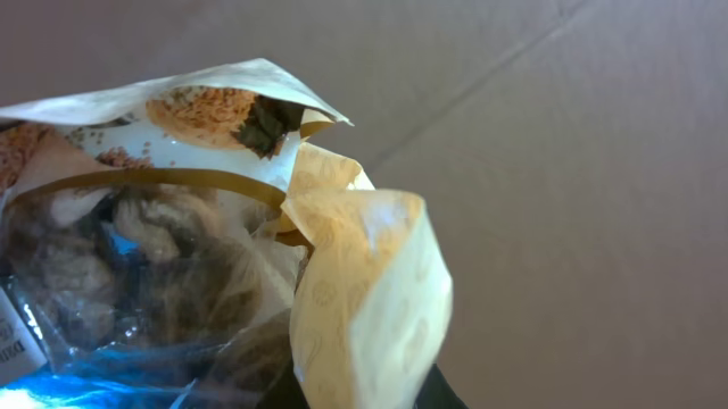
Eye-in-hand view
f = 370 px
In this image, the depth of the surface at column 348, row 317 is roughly 2.5 inches.
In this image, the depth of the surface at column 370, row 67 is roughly 9.4 inches.
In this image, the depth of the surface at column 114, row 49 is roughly 8.2 inches.
